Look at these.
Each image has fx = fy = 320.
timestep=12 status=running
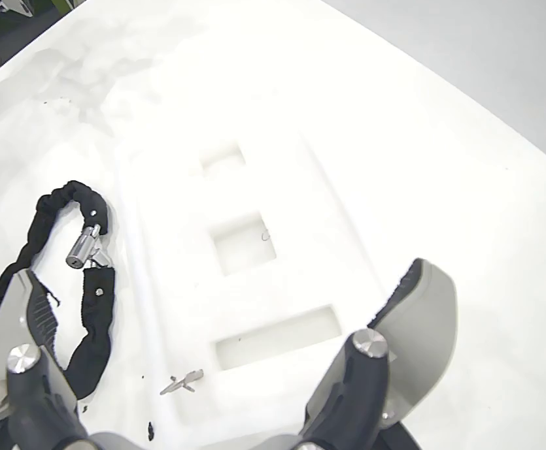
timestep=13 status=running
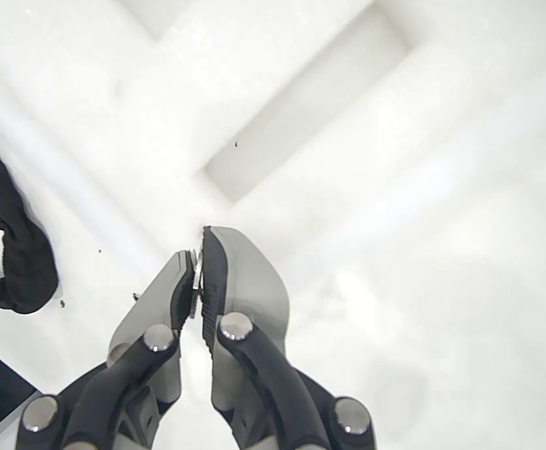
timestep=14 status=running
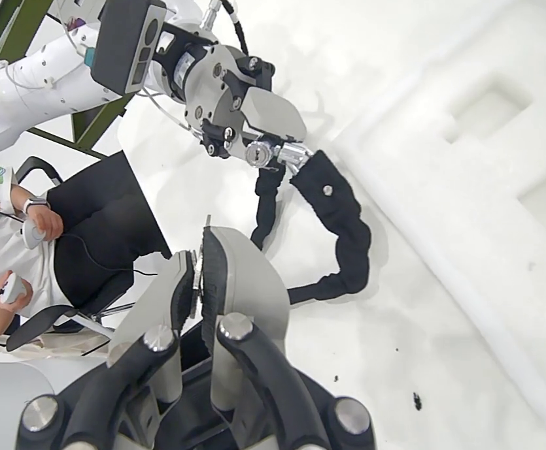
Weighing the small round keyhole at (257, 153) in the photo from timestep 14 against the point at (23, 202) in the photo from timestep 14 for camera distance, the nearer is the small round keyhole at (257, 153) in the photo from timestep 14.
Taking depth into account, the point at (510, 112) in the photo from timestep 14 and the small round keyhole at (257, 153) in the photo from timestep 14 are 20.0 centimetres apart.
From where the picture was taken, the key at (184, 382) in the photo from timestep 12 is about 25.8 centimetres away.
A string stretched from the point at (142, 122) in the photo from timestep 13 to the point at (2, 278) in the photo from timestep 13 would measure 18.7 centimetres.
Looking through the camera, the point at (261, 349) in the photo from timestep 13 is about 7.7 centimetres away.
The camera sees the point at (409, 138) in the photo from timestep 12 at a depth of 32.5 centimetres.
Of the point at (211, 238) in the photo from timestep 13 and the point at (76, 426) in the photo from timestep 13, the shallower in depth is the point at (76, 426) in the photo from timestep 13.
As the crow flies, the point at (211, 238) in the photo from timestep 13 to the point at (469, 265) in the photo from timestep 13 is 14.4 centimetres.
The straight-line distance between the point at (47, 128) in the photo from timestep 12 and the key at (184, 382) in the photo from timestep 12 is 41.2 centimetres.
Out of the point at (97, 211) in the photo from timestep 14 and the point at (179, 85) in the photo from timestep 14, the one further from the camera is the point at (97, 211) in the photo from timestep 14.
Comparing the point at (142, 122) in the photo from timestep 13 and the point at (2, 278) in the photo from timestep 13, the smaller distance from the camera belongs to the point at (142, 122) in the photo from timestep 13.
